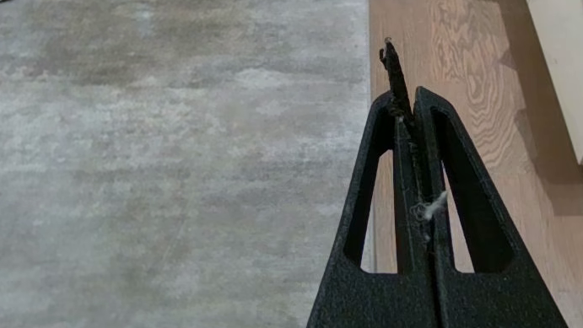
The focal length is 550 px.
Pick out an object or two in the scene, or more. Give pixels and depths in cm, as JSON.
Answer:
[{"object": "floor", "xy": [466, 33], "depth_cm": 159.8}]

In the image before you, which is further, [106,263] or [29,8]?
[29,8]

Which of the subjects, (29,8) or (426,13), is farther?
(29,8)

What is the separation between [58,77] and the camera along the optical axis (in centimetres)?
165.3

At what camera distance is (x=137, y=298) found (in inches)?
48.60

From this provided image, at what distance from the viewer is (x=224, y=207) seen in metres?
1.335

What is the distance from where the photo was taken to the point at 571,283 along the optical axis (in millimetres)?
1117

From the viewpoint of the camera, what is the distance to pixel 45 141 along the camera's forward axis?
4.979 feet

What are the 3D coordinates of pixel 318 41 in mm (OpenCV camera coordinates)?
(83, -366, 1628)

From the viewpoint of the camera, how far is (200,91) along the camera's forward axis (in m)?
1.563

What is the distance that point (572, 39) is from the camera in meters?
1.164

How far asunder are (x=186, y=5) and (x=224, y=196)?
0.751 metres

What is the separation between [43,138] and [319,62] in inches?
30.02

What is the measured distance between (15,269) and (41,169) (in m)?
0.267

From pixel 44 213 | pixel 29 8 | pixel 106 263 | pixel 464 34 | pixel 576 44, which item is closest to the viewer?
pixel 576 44

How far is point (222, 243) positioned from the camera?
1.283 m

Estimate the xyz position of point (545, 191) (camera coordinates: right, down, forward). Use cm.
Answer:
(61.0, 6.9, 125.2)

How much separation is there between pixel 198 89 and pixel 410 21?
26.46 inches
